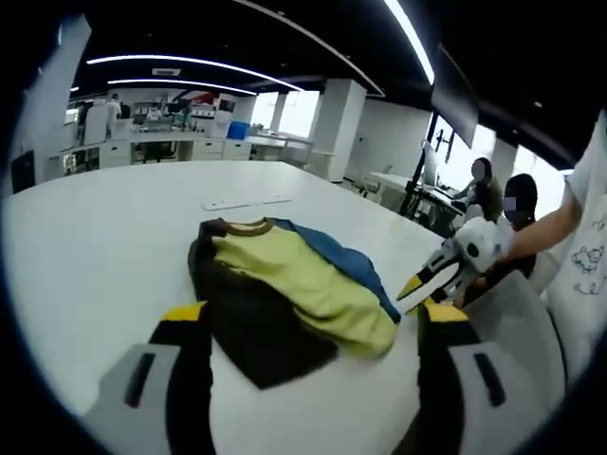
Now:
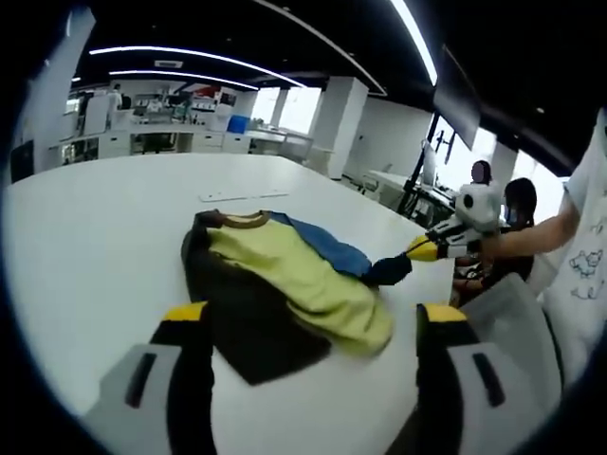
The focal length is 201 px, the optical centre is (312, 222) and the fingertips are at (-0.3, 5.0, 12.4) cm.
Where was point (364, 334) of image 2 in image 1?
[369, 337]
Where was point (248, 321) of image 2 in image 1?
[256, 328]
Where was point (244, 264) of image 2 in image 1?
[250, 272]
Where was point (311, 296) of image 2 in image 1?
[317, 301]
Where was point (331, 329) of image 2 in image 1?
[337, 333]
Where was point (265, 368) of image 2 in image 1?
[273, 372]
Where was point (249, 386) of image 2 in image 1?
[259, 390]
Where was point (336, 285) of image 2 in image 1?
[341, 290]
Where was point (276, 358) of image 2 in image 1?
[284, 363]
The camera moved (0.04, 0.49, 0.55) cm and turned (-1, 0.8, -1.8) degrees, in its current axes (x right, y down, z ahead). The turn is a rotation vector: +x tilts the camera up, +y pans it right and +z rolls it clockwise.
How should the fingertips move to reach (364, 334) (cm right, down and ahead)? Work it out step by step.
Match in image 1: (369, 337)
Lens distortion: too large to triangulate
Estimated depth ~ 21.0 cm
Right of the camera ~ 6.4 cm
Down from the camera ~ 13.6 cm
From the fingertips = (right, down, depth) - fingertips = (6.4, 13.6, 21.0) - (-0.3, 5.0, 12.4) = (6.7, 8.6, 8.6) cm
If I closed now, would that point be between the fingertips? no
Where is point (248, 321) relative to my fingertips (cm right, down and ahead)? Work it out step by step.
Match in image 1: (256, 328)
Lens distortion: too large to triangulate
Estimated depth ~ 20.1 cm
Right of the camera ~ -7.3 cm
Down from the camera ~ 11.4 cm
From the fingertips = (right, down, depth) - fingertips = (-7.3, 11.4, 20.1) - (-0.3, 5.0, 12.4) = (-7.0, 6.4, 7.7) cm
If I closed now, would that point be between the fingertips? no
